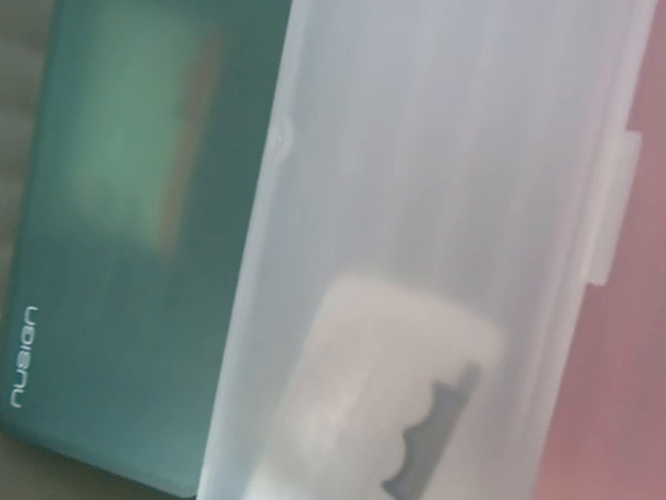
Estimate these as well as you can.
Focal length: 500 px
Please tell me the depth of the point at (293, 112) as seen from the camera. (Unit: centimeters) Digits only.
12.1
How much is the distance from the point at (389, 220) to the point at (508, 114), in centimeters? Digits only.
3.3
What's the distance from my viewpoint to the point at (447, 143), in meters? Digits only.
0.107
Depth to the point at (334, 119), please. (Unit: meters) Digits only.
0.117
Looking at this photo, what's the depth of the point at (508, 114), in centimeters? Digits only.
10.3
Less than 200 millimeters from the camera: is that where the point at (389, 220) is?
Yep.
